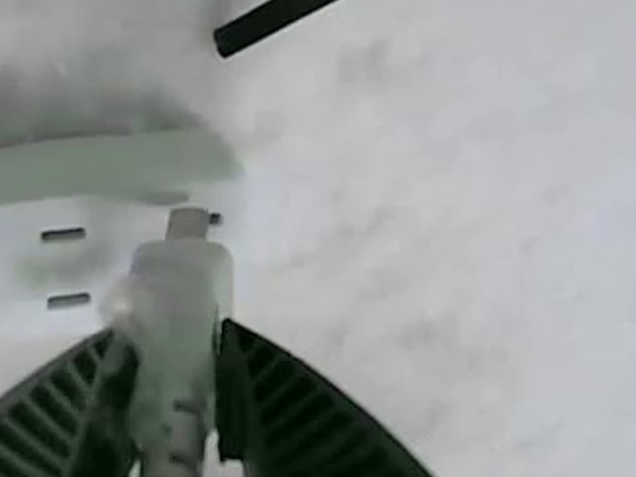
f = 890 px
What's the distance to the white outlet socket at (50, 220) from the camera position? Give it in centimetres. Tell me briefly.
From the lens, the white outlet socket at (50, 220) is about 13.9 cm away.

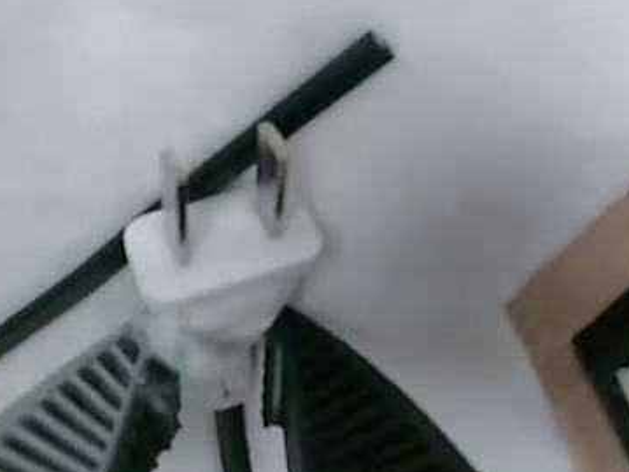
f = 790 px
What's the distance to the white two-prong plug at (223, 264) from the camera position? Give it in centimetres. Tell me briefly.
From the lens, the white two-prong plug at (223, 264) is about 10.7 cm away.

